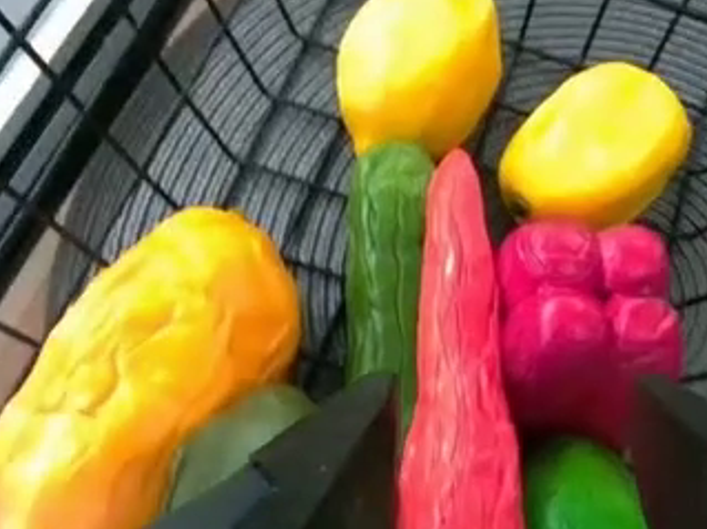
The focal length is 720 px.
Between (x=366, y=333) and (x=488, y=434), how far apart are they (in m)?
0.05

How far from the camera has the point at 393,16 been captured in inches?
8.49

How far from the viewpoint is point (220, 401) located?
18.2 centimetres

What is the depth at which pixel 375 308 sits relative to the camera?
19.9 cm

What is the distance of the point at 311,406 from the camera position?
16.8 cm

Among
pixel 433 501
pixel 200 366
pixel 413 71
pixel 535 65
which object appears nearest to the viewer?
pixel 433 501

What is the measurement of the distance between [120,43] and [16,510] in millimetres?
168

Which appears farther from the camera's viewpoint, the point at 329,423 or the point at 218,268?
the point at 218,268

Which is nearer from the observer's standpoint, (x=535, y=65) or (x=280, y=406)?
(x=280, y=406)

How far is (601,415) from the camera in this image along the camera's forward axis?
6.95 inches

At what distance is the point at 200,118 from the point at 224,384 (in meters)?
0.11

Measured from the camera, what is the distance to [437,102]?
0.21 meters

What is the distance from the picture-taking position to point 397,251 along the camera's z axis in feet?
0.66

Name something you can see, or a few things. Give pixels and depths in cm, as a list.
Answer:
- long red chili (457,366): 17.4 cm
- orange-yellow fruit (147,377): 18.0 cm
- red pepper (586,322): 16.4 cm

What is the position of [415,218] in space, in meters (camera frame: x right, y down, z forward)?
(0.018, -0.013, 0.201)

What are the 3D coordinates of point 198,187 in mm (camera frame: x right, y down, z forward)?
(-52, -27, 258)

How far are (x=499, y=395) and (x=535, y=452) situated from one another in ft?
0.08

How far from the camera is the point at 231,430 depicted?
0.537 feet
